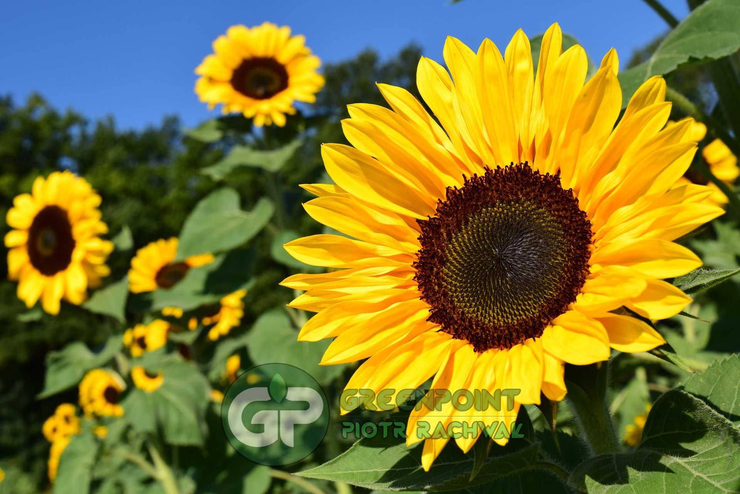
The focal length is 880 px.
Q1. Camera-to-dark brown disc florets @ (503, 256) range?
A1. It's about 373 millimeters away.

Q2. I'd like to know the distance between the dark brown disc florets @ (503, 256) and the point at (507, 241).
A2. Just about 8 millimeters.

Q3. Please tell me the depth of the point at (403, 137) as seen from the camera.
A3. Depth: 372 millimeters.

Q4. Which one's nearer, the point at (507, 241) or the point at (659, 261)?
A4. The point at (659, 261) sits closer.

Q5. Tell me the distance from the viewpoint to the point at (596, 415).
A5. Around 337 millimeters.

